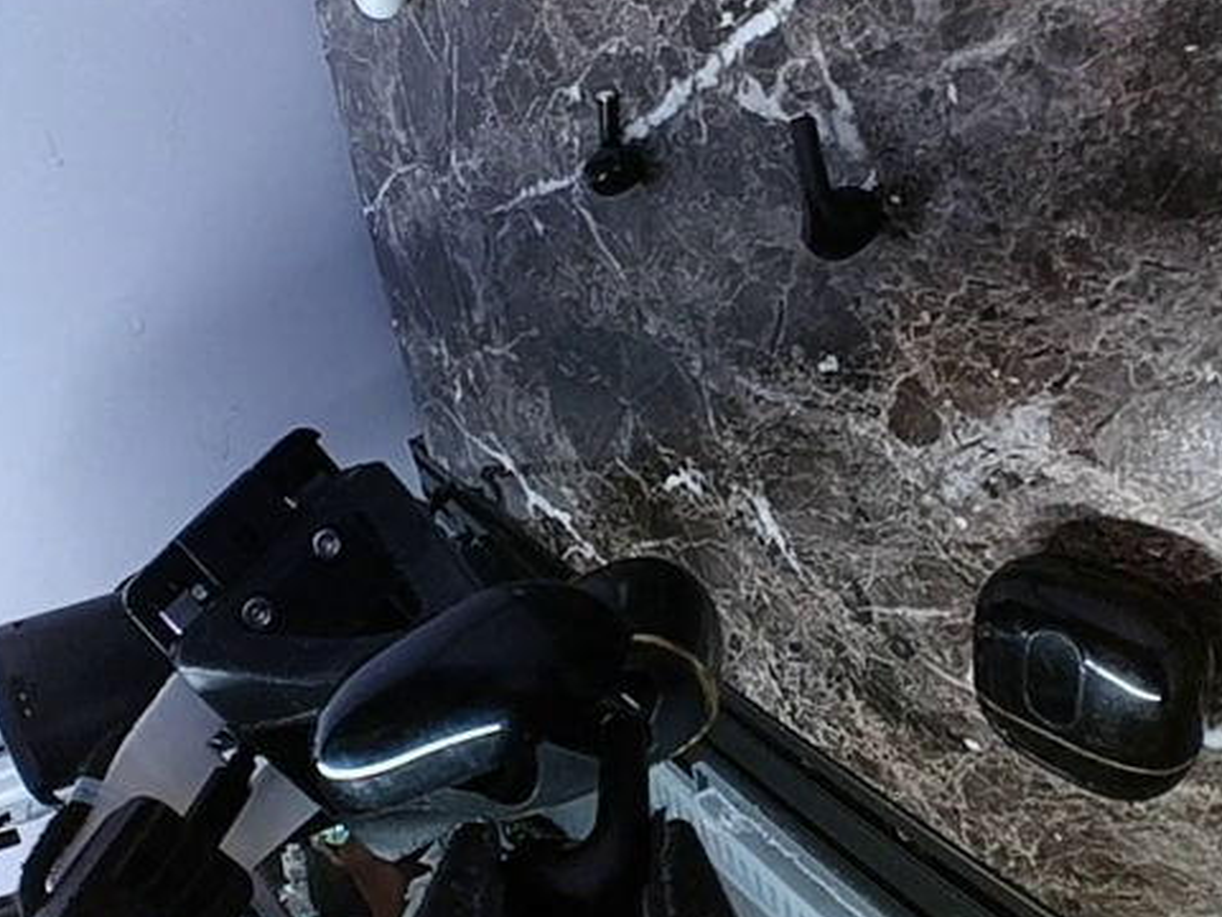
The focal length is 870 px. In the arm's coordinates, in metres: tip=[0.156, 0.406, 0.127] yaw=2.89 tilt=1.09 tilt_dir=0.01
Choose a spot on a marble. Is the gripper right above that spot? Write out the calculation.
Marble: at (1098, 34)
Spot straight below the gripper: (1137, 509)
Error right in the picture: about -0.036 m
Error up in the picture: about 0.075 m
Picture right, in the arm's axes = (cos(yaw), sin(yaw)) = (cos(2.89), sin(2.89)) = (-0.969, 0.249)
Picture up, in the arm's axes = (-sin(yaw), cos(yaw)) = (-0.249, -0.969)
Move = error right * picture right + error up * picture up = -0.036 * (-0.969, 0.249) + 0.075 * (-0.249, -0.969) = (0.016, -0.082) m
Target = tip + move = (0.156, 0.406) + (0.016, -0.082) = (0.172, 0.324) m
Length of the move = sqrt(0.016^2 + (-0.082)^2) = 0.084 m
Lined up (within 0.02 m)? 0.084 >= 0.02, so no
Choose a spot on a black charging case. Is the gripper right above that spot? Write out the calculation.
Black charging case: at (1088, 655)
Spot straight below the gripper: (1137, 509)
Error right in the picture: about 0.011 m (as if seen from straight overhead; perspective puts the point's pixel left of the landing spot)
Error up in the picture: about -0.015 m
Picture right, in the arm's axes = (cos(yaw), sin(yaw)) = (cos(2.89), sin(2.89)) = (-0.969, 0.249)
Picture up, in the arm's axes = (-sin(yaw), cos(yaw)) = (-0.249, -0.969)
Move = error right * picture right + error up * picture up = 0.011 * (-0.969, 0.249) + (-0.015) * (-0.249, -0.969) = (-0.007, 0.017) m
Target = tip + move = (0.156, 0.406) + (-0.007, 0.017) = (0.149, 0.423) m
Length of the move = sqrt((-0.007)^2 + 0.017^2) = 0.018 m
Lined up (within 0.02 m)? 0.018 < 0.02, so yes
